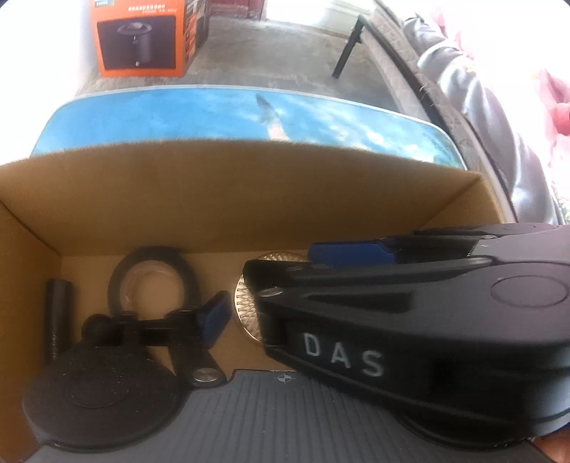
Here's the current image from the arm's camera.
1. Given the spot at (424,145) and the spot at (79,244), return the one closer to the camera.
The spot at (79,244), by the look of it.
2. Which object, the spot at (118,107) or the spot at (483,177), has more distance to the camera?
The spot at (118,107) sits farther back.
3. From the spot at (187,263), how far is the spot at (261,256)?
About 5.5 centimeters.
